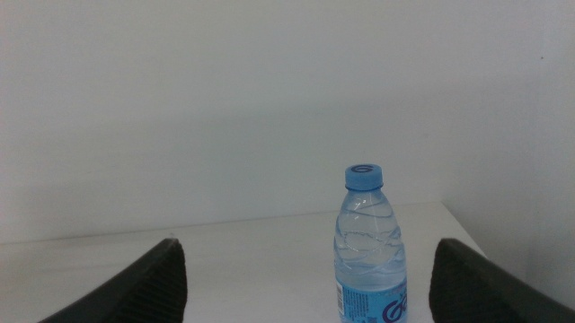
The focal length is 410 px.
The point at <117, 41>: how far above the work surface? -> 299 mm
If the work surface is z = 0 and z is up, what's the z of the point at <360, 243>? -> 108 mm
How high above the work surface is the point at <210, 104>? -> 198 mm
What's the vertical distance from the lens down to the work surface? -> 283 mm
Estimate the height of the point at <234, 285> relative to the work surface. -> 0 mm
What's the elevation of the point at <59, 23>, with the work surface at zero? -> 331 mm
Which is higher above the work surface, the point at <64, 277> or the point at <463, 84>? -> the point at <463, 84>
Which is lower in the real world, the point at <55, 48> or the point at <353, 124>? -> the point at <353, 124>
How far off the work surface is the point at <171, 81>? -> 236 mm
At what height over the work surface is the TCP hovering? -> 217 mm
